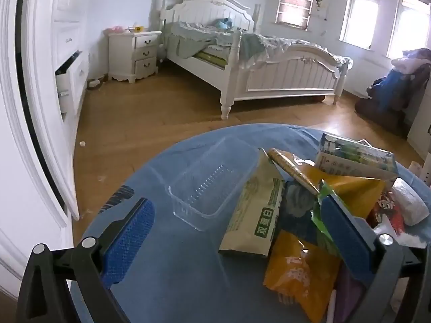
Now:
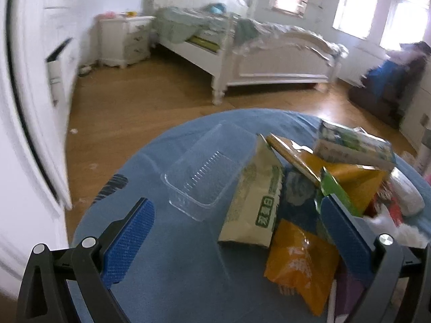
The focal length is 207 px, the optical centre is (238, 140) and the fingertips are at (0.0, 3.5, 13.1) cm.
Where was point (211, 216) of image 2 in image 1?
[213, 226]
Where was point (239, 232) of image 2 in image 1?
[239, 241]
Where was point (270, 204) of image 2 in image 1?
[270, 215]
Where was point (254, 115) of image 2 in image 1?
[259, 130]
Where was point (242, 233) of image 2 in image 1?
[242, 242]
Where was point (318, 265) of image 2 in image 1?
[318, 275]
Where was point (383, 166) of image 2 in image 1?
[385, 177]
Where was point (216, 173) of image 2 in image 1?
[219, 185]
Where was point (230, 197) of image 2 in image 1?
[232, 209]
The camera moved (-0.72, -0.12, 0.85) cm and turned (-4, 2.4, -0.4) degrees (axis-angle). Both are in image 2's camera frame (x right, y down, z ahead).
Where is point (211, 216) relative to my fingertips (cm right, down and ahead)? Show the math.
Same point in image 1: (213, 226)
Lens distortion: small
Corrected for the turn = (213, 226) rotated by (4, -2.4, 0.4) degrees = (204, 210)
Shift in x = 204 - 211 = -7 px, too small to triangulate
Depth by eye ≈ 18.1 cm
Right of the camera ≈ -2.5 cm
Down from the camera ≈ 7.1 cm
Offset = (right, down, depth) - fingertips = (-2.5, 7.1, 18.1) - (0.0, 3.5, 13.1) = (-2.5, 3.6, 5.0) cm
If I closed now, would that point be between the fingertips? no
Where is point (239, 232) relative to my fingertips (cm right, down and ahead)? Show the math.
Same point in image 1: (239, 241)
Lens distortion: too large to triangulate
Depth by eye ≈ 16.5 cm
Right of the camera ≈ 0.1 cm
Down from the camera ≈ 7.9 cm
Offset = (right, down, depth) - fingertips = (0.1, 7.9, 16.5) - (0.0, 3.5, 13.1) = (0.1, 4.4, 3.4) cm
If I closed now, would that point be between the fingertips? no
